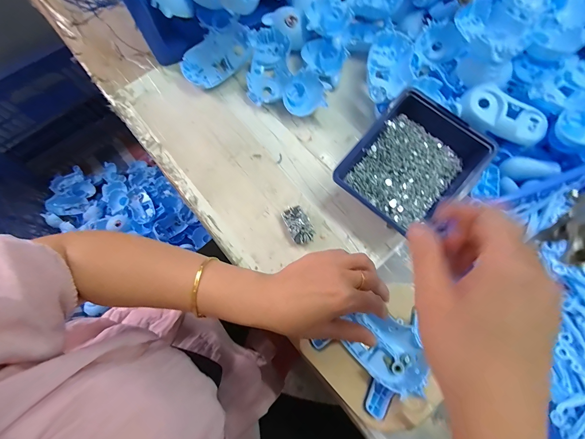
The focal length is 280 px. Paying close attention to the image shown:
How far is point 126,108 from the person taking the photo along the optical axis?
0.443m

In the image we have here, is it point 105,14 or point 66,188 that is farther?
point 66,188

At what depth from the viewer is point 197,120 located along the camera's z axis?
438mm

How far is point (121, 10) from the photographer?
500mm

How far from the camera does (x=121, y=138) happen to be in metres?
1.155

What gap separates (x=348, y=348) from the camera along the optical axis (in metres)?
0.320

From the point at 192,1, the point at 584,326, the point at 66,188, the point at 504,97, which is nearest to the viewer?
the point at 584,326

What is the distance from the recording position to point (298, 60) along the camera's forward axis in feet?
1.508

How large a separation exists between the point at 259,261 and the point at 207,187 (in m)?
0.135

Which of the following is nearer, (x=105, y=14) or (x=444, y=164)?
(x=444, y=164)

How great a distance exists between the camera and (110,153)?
4.093 feet

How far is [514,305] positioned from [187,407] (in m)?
0.248

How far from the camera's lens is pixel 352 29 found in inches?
19.05

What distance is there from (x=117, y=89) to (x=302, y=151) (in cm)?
32.2

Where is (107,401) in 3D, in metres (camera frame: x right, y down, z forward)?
(-0.120, 0.118, 0.179)

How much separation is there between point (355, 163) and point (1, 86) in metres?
1.070

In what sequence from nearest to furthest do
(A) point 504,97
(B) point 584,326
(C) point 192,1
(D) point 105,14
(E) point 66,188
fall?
1. (B) point 584,326
2. (A) point 504,97
3. (C) point 192,1
4. (D) point 105,14
5. (E) point 66,188

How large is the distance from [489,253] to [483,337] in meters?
0.046

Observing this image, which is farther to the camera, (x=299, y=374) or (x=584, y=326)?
(x=299, y=374)

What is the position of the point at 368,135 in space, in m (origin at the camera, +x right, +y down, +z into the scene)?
(0.100, -0.112, 0.367)

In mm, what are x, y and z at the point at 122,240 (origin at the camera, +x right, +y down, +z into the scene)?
(-176, 21, 286)

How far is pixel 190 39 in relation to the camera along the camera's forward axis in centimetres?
45.1

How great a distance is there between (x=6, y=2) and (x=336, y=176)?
846 millimetres
